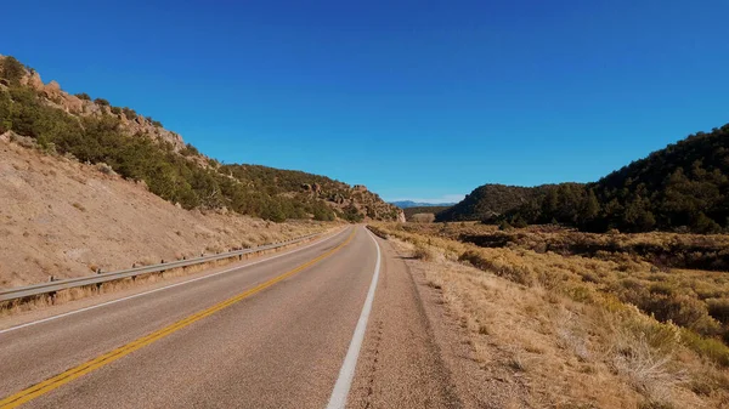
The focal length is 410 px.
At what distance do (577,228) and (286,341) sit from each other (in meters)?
73.7

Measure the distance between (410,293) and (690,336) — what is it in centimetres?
690

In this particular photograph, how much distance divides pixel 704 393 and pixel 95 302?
12806mm

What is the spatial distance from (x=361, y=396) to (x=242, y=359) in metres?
2.11

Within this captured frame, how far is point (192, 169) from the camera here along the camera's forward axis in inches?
2154

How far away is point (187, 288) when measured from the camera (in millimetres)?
12688

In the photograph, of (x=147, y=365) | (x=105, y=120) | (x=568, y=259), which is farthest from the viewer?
(x=105, y=120)

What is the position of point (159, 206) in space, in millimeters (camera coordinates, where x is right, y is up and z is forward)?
(-14361, -170, 28797)

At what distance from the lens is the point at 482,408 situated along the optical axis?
14.9ft

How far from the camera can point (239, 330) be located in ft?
24.8

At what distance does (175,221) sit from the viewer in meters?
28.3

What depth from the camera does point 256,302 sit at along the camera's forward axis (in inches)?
407

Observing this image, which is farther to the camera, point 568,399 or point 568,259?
point 568,259

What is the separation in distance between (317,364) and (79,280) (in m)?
9.22

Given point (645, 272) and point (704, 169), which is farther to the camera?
point (704, 169)

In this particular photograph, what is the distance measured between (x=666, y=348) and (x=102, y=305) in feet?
41.3

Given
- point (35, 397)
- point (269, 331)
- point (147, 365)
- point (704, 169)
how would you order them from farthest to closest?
point (704, 169), point (269, 331), point (147, 365), point (35, 397)

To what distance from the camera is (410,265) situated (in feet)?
71.2

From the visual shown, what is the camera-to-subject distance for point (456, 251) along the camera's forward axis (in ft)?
108

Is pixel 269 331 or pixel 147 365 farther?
pixel 269 331

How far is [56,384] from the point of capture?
4.92m

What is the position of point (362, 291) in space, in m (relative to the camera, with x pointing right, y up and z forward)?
(-0.06, -2.68, 12.58)

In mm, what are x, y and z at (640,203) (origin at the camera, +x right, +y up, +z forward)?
(41702, 183, 61938)
